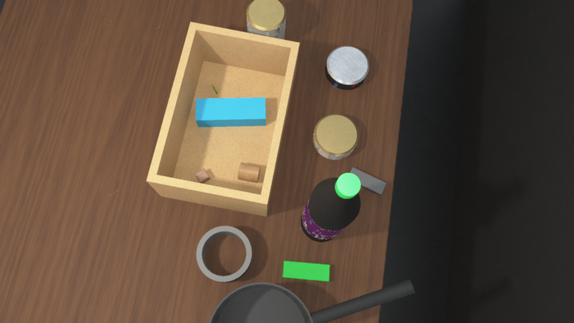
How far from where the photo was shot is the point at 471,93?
1.561m

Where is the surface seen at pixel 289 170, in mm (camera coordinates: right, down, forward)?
(6, 18, 924)

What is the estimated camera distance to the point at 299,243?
2.908 ft

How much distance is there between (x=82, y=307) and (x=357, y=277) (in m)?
0.486

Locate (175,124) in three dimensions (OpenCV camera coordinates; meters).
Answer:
(-0.196, -0.065, 0.845)

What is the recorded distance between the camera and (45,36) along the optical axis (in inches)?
38.42

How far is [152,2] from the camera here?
1.010 metres

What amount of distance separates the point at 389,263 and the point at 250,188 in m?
0.749

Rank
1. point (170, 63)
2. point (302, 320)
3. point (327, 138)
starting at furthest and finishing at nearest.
point (170, 63) → point (327, 138) → point (302, 320)

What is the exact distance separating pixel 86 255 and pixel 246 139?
0.357m

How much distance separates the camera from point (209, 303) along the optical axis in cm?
85.0

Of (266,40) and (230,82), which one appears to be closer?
(266,40)

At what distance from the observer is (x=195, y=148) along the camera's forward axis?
924 mm

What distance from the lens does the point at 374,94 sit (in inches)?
38.46

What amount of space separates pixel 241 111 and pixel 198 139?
101 mm

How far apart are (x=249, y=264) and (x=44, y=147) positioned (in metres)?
0.452

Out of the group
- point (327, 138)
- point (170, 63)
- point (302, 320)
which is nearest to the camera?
point (302, 320)

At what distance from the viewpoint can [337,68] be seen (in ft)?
3.117

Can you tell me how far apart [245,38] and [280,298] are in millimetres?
468

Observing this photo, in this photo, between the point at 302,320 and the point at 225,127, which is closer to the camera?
the point at 302,320

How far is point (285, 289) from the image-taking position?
771 mm

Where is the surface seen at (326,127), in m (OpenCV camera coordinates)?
(0.075, -0.064, 0.914)
